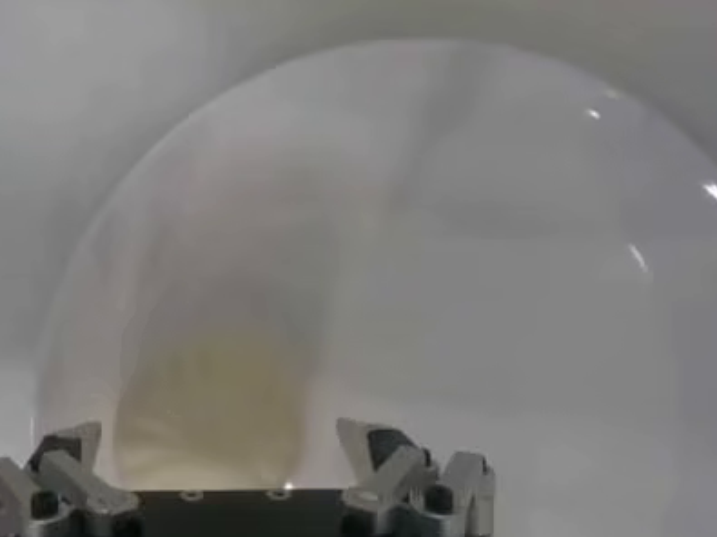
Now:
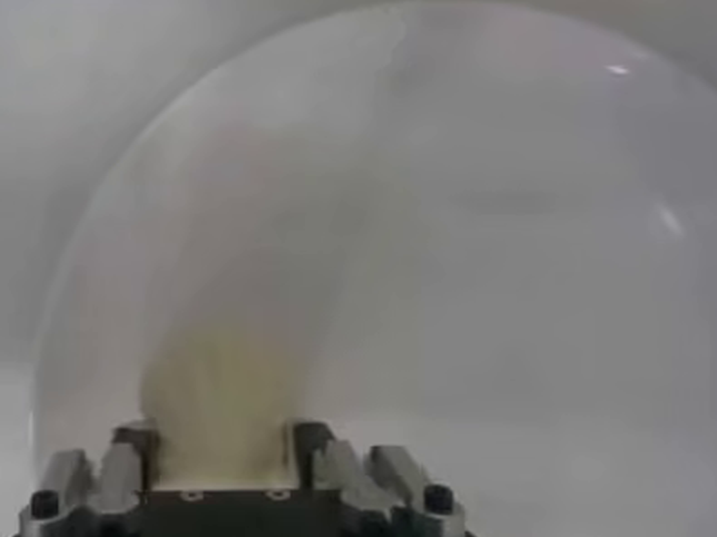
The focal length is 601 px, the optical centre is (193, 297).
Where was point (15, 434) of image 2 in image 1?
[19, 437]
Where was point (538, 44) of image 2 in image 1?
[522, 81]
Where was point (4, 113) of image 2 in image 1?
[16, 130]
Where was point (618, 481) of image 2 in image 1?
[589, 492]
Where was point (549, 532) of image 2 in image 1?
out of view
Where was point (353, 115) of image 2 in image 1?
[348, 141]
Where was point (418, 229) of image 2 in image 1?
[407, 250]
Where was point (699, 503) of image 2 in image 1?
[664, 513]
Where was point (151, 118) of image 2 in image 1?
[156, 139]
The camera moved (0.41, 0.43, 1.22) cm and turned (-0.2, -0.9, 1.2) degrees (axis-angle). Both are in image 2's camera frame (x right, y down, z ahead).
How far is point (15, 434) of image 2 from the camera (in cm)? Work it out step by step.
Same point in image 1: (19, 437)
Lens distortion: small
Without the rotation = (19, 437) rotated by (0.2, 0.9, -1.2) degrees = (32, 438)
Parallax in x = 32 − 15 = 17 px
Pixels from centre = 32 − 193 = -161 px
Depth = (focal length × move right − pixels from centre × move ahead) ÷ parallax = (601 × 0.41 − (-161) × 1.22) ÷ 17 = (246.41 − (-196.42)) ÷ 17 = 442.83 ÷ 17 = 26.0 cm
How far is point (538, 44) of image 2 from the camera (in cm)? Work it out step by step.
Same point in image 1: (522, 81)
Lens distortion: small
Without the rotation = (522, 81) rotated by (0.2, 0.9, -1.2) degrees = (530, 70)
Parallax in y = 70 − 44 = 26 px
Pixels from centre = 70 − 297 = -227 px
Depth = (focal length × move down − pixels from centre × move ahead) ÷ parallax = (601 × 0.43 − (-227) × 1.22) ÷ 26 = (258.43 − (-276.94)) ÷ 26 = 535.37 ÷ 26 = 20.6 cm
